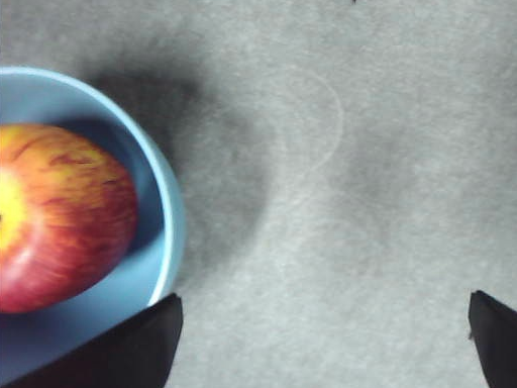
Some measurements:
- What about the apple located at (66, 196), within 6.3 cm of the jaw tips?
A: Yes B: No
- B
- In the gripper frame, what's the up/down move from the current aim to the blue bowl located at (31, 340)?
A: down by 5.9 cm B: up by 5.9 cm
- A
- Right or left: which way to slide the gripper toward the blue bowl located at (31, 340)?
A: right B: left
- B
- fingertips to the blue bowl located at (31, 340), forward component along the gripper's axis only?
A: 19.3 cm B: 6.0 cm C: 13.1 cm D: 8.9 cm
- B
